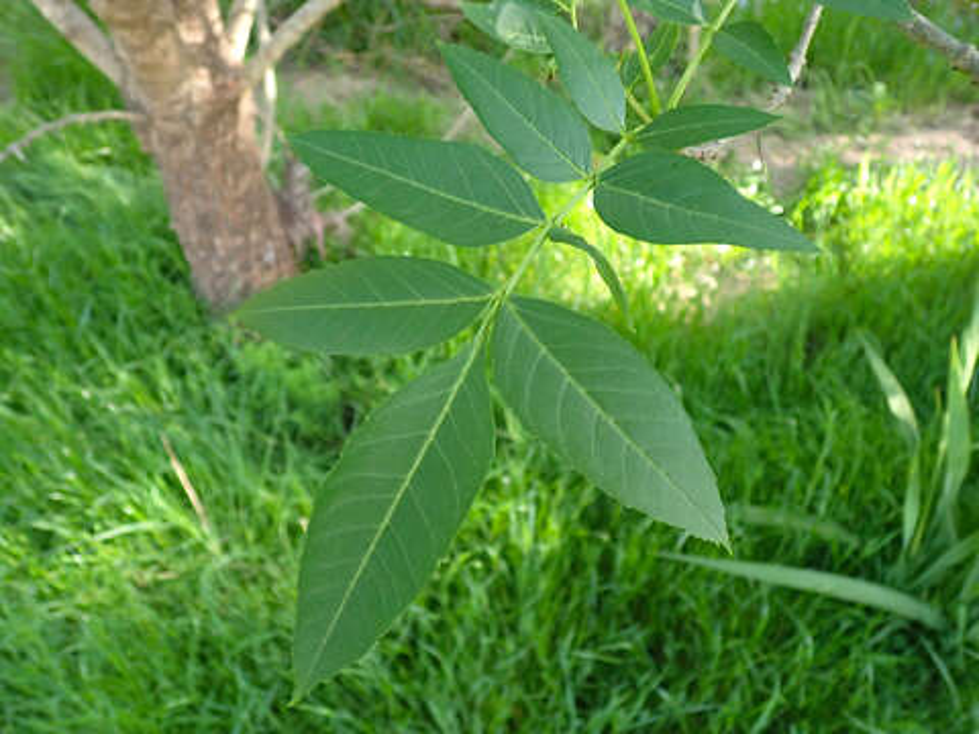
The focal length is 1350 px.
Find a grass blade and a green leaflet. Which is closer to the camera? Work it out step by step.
Grass blade: at (825, 586), depth ≈ 96.9 cm
Green leaflet: at (388, 512), depth ≈ 29.9 cm
Compare the depths: 29.9 < 96.9
Closer to the camera: green leaflet
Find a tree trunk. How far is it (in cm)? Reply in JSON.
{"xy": [221, 198], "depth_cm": 125.7}
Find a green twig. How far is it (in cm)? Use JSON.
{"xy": [543, 239], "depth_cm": 35.2}
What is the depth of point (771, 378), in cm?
129.4
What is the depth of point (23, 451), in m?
1.226
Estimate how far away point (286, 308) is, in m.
0.335
